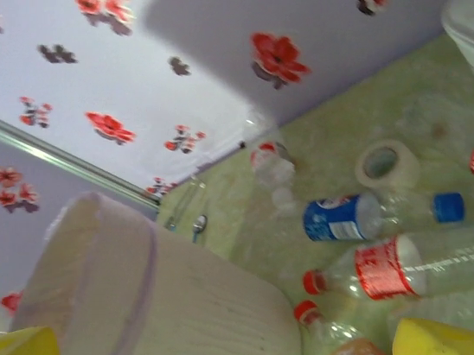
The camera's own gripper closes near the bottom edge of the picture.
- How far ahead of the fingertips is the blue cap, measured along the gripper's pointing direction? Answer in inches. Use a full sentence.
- The approach depth from the fingertips to the blue cap is about 9.0 in.
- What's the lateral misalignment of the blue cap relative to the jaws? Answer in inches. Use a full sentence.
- The TCP must translate sideways to align with the blue cap, by 8.8 in to the right.
